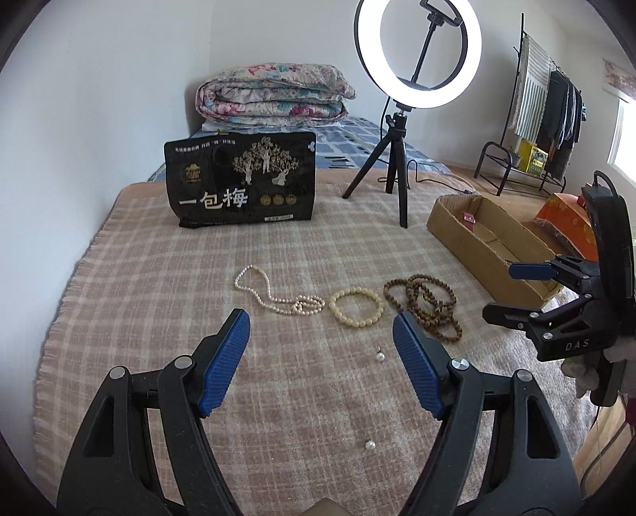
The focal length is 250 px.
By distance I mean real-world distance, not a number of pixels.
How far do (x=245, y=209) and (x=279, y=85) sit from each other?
0.858 meters

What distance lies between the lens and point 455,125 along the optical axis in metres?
1.658

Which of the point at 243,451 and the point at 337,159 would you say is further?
the point at 337,159

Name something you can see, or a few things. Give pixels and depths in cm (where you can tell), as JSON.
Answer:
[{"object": "cardboard box", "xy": [477, 242], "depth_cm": 30.4}, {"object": "clothes rack", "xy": [549, 119]}, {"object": "white pearl necklace", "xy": [297, 305]}, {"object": "tripod", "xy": [402, 178], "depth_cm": 40.7}, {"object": "cream bead bracelet", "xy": [357, 307]}, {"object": "black snack bag", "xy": [243, 181], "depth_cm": 35.2}]

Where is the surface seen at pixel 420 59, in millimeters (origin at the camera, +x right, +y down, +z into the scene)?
(163, -306, 279)

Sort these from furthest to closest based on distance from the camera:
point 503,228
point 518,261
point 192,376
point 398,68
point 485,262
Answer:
point 398,68 > point 503,228 > point 518,261 > point 485,262 > point 192,376

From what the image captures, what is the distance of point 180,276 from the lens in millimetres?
284

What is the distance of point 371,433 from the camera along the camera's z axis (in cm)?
16.8

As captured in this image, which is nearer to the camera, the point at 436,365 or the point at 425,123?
the point at 436,365

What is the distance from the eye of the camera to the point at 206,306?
258mm

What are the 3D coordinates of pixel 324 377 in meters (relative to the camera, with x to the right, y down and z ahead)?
(0.006, 0.120, 0.210)

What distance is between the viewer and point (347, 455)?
152 millimetres

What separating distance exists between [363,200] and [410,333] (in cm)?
41.6

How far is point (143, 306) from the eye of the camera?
0.783ft

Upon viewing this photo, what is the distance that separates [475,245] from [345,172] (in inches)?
14.61

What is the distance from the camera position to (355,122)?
1.308 m

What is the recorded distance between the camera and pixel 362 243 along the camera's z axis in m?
0.373

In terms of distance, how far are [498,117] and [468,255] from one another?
7.640 ft
